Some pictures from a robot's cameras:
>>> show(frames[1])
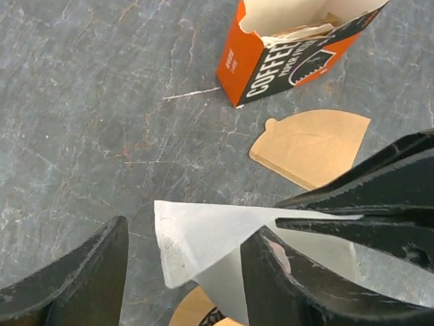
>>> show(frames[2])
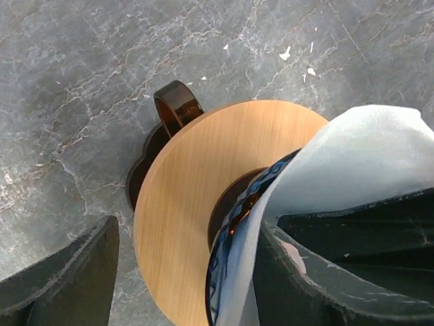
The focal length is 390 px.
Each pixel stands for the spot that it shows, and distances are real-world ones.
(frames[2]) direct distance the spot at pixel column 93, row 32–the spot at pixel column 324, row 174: 0.163m
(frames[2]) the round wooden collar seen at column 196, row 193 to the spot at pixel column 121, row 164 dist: 0.094m
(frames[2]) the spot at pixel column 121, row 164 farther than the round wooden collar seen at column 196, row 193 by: 0.077m
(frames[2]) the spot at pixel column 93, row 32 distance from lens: 0.231m
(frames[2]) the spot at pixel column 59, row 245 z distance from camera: 0.239m
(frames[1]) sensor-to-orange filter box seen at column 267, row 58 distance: 0.366m
